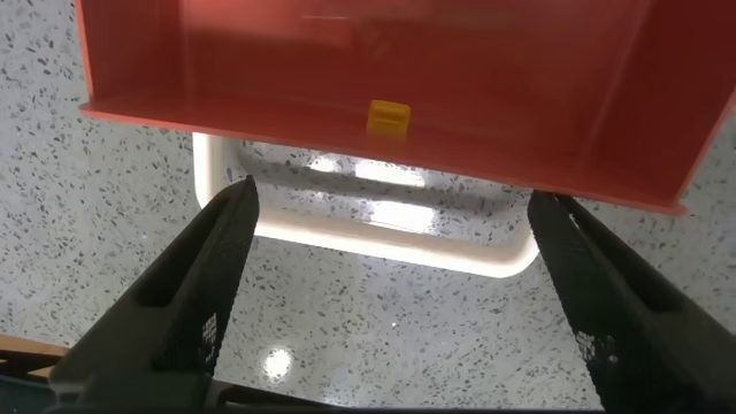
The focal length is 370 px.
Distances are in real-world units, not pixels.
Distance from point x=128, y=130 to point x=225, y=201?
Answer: about 12.3 cm
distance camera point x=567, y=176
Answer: about 13.3 cm
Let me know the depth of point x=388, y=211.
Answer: about 19.8 cm
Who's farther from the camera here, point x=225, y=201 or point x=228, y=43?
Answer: point x=228, y=43
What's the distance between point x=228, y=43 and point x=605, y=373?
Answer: about 18.0 cm
